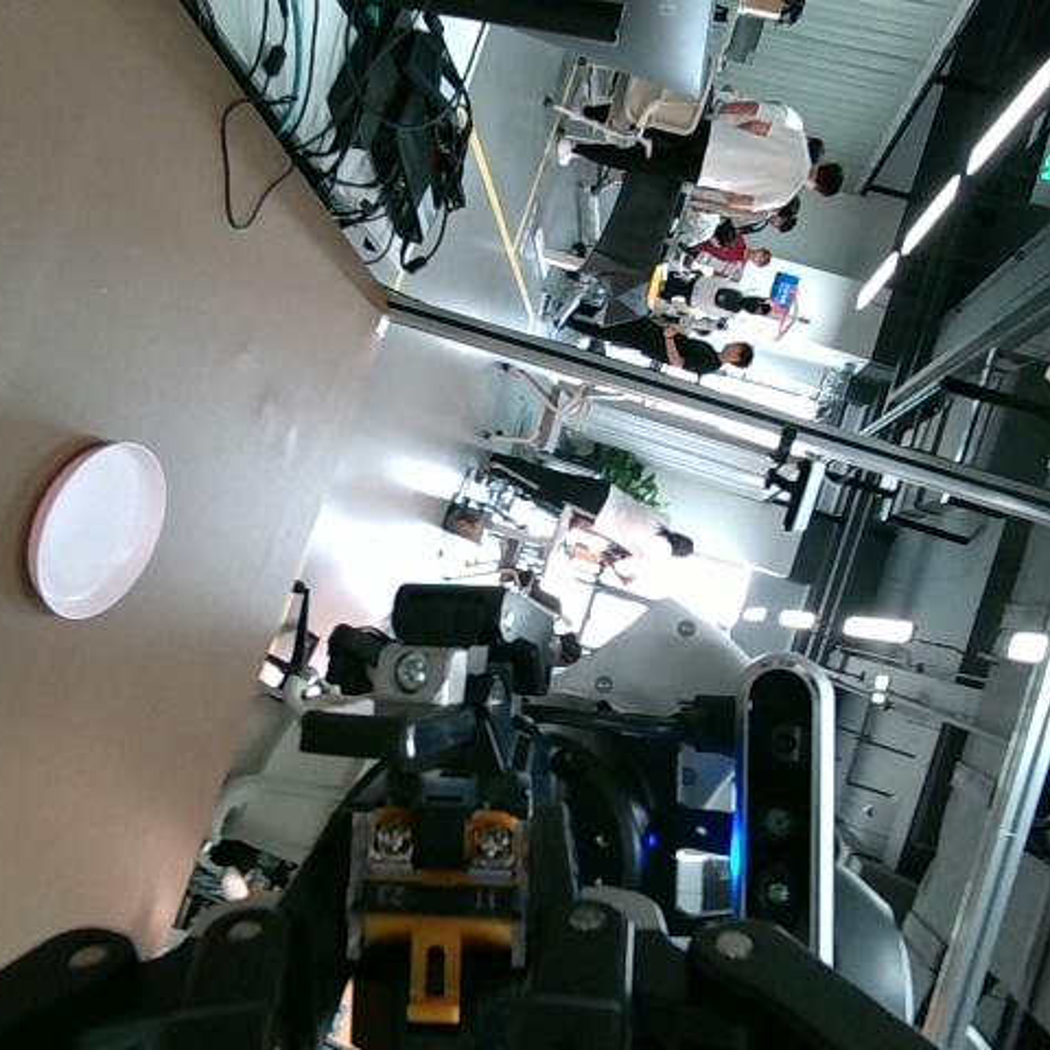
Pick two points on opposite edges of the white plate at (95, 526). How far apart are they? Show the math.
True span: about 18.4 cm
Edge pixels: (54, 612), (138, 445)
Apparent span = sqrt((138 - 54)^2 + (612 - 445)^2) = 187 px
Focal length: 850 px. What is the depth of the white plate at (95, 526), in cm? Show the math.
Depth = focal length * true span / apparent span = 850 * 18.4 / 187 = 83.6 cm
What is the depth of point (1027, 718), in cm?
117.6
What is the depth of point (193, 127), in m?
0.809
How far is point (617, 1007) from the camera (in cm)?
9.2
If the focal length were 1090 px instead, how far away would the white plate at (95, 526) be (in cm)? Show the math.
Depth = focal length * true span / apparent span = 1090 * 18.4 / 187 = 107.3 cm
